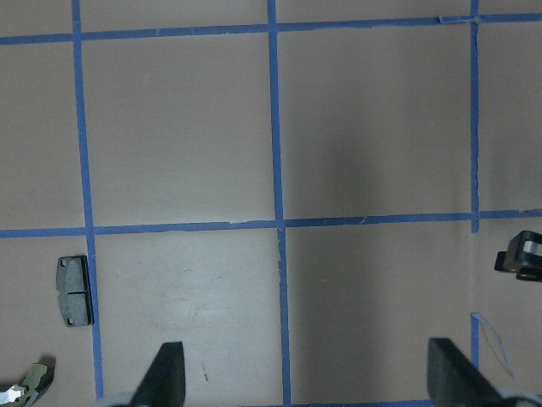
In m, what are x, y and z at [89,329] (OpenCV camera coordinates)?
(-0.232, 0.161, 0.511)

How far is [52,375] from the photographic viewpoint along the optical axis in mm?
511

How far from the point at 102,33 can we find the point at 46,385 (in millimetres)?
447

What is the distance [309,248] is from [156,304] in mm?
208

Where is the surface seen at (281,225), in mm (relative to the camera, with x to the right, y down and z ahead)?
(14, 27, 501)

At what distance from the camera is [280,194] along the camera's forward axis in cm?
49.9

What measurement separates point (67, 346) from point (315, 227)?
353 mm

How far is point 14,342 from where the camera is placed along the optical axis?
0.51 m

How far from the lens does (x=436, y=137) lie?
0.49 meters

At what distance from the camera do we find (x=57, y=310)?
510mm

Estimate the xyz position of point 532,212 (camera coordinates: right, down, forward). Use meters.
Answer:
(0.327, 0.011, 0.496)

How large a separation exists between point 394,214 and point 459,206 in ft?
0.27

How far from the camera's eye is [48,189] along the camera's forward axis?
1.649 ft

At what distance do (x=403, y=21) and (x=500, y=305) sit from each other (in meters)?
0.37

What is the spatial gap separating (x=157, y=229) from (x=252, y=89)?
0.21 m

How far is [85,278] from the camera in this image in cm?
50.1

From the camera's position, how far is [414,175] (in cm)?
49.6

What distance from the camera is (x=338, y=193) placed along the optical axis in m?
0.50
